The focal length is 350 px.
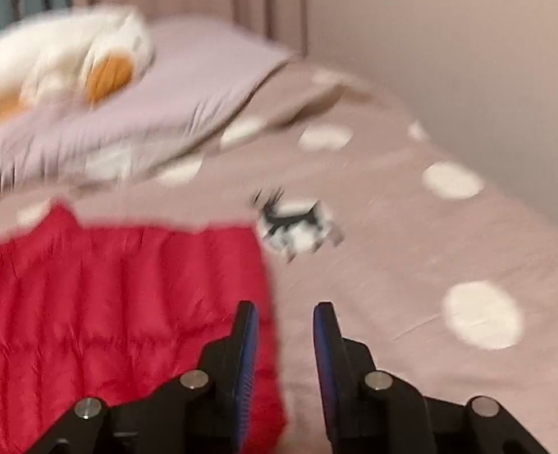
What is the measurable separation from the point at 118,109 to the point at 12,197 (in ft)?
0.661

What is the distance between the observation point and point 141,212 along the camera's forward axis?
1.109 ft

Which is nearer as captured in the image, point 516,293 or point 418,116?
point 516,293

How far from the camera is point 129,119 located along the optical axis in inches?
17.15

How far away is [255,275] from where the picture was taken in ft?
0.744

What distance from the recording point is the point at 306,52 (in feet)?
4.230

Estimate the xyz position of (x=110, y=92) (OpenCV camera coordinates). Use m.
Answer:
(-0.297, -0.235, 0.537)

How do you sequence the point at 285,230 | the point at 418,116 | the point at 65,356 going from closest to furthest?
1. the point at 65,356
2. the point at 285,230
3. the point at 418,116

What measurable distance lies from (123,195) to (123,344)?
0.688 feet

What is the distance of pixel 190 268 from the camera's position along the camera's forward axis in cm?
24.1

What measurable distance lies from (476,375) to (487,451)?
16.9cm

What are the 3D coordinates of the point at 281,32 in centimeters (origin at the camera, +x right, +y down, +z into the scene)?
(0.8, -74.2, 120.0)

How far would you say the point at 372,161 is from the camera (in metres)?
0.381

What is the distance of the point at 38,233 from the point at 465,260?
1.286 feet

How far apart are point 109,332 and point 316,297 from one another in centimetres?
14.7

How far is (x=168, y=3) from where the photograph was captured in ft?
3.215

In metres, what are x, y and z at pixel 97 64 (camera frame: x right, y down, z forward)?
(-0.333, -0.295, 0.533)

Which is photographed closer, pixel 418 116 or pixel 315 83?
pixel 315 83

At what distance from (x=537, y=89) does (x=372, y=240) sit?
1.918 ft

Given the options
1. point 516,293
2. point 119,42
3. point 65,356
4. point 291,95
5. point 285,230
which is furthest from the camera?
point 119,42

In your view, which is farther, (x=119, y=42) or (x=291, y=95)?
(x=119, y=42)

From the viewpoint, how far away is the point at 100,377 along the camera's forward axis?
0.178 metres

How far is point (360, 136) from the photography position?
1.418ft
